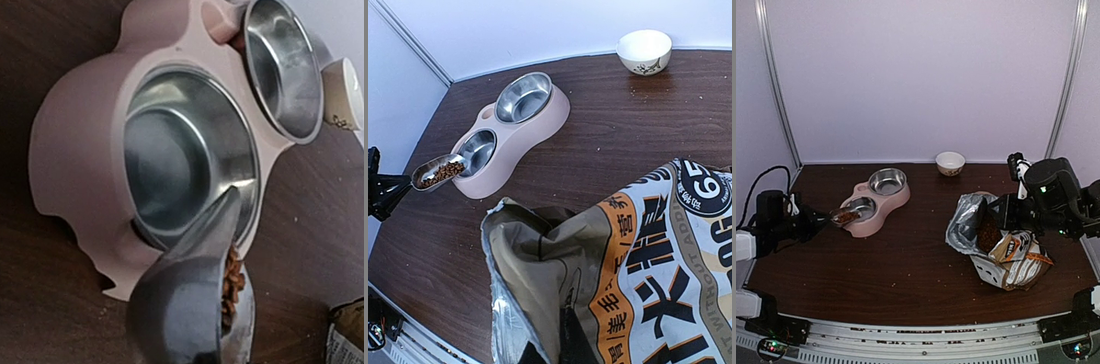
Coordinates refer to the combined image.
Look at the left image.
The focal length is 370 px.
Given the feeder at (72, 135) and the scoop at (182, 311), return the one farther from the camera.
The feeder
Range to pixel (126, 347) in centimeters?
21.0 centimetres
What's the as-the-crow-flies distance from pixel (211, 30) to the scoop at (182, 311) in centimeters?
21.8 centimetres
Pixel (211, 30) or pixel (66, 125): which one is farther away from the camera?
Pixel (211, 30)
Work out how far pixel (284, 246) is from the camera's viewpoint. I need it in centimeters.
39.4 centimetres
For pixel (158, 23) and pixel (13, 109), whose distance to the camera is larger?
Pixel (158, 23)
